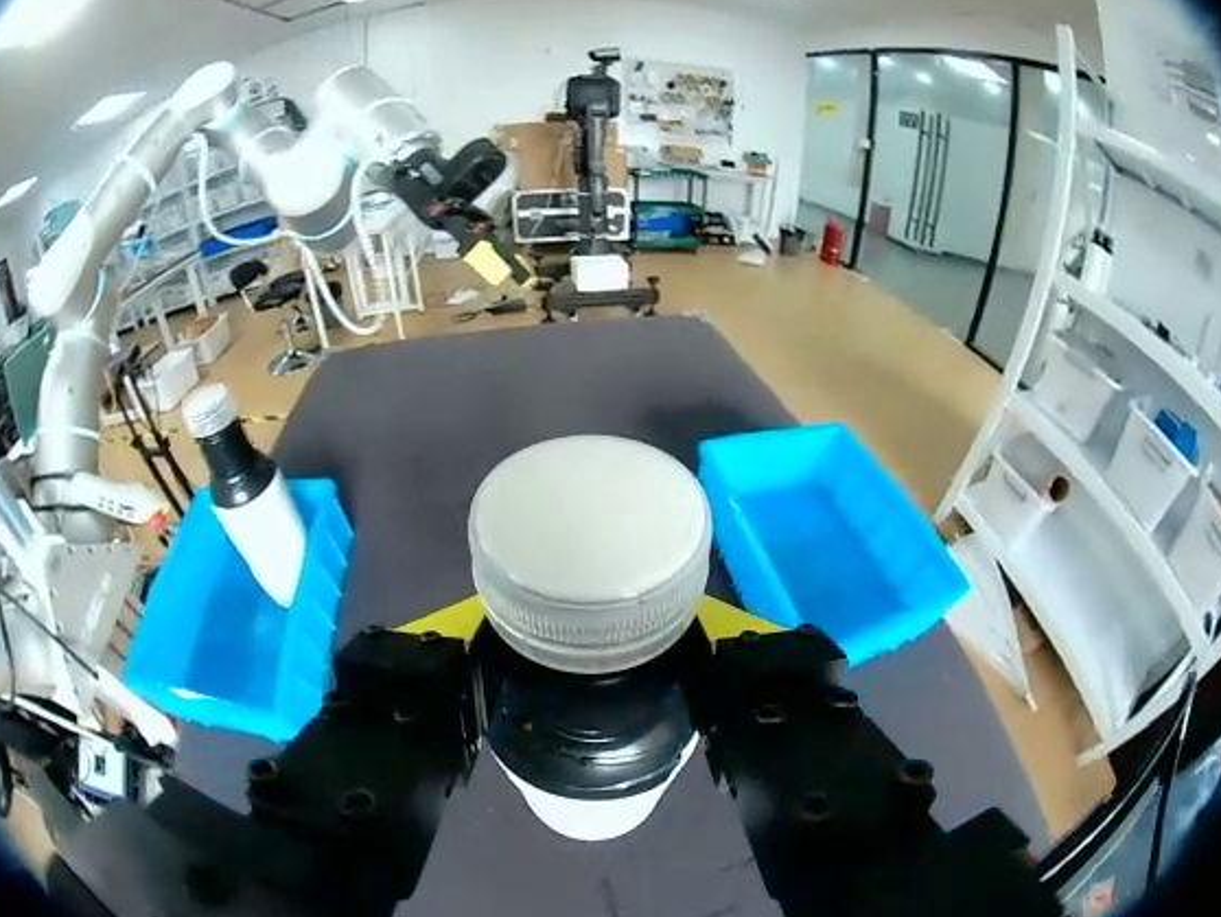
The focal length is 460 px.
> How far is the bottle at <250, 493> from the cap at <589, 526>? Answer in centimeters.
29.7
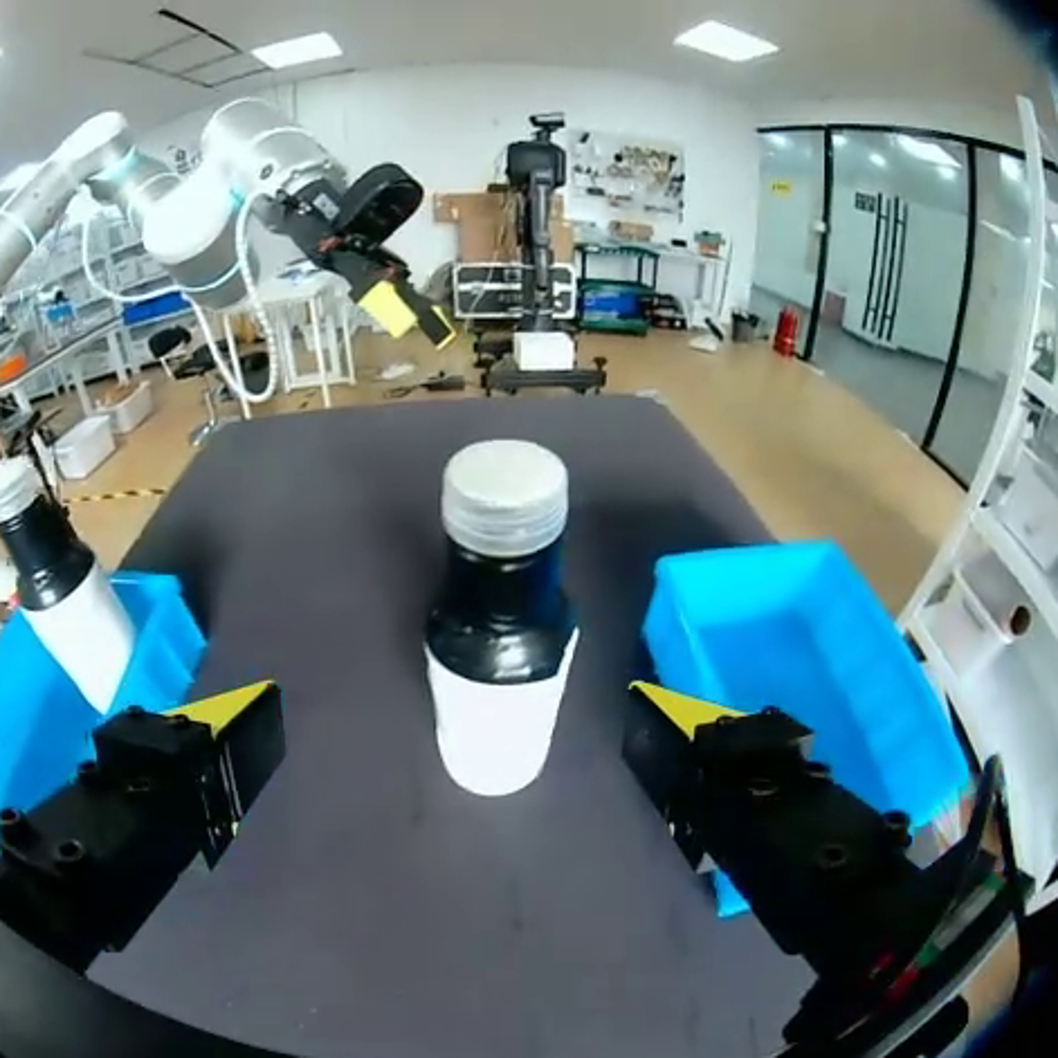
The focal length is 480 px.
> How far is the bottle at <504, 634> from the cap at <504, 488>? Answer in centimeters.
5.6
